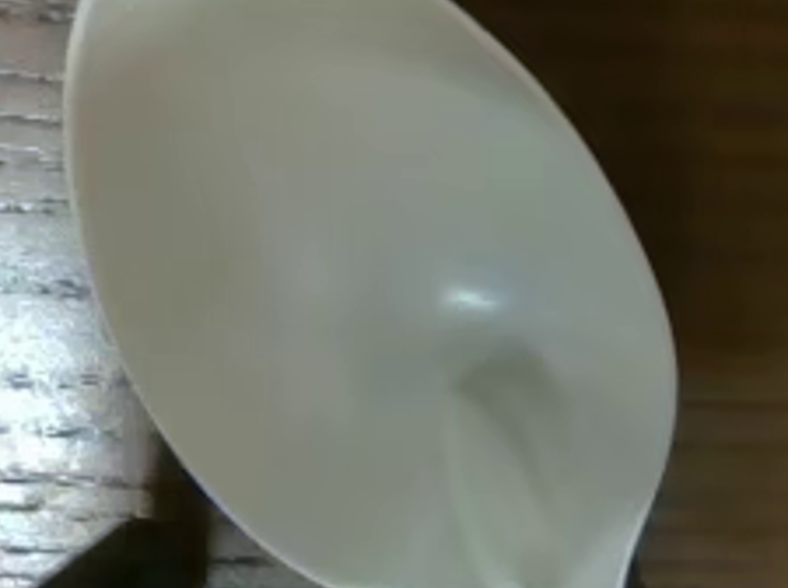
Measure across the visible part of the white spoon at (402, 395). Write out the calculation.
Actual span ≈ 4.0 cm
Edges: (232, 517), (631, 233)
Span in pixels = √((631 − 232)² + (517 − 233)²) = 490 px
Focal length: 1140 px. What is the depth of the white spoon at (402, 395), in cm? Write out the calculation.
Depth = focal length × actual span / span in pixels = 1140 × 4.0 / 490 = 9.3 cm
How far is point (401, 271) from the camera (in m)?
0.09
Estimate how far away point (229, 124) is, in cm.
8.2
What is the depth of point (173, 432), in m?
0.09
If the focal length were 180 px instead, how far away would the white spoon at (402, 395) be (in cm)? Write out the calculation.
Depth = focal length × actual span / span in pixels = 180 × 4.0 / 490 = 1.5 cm
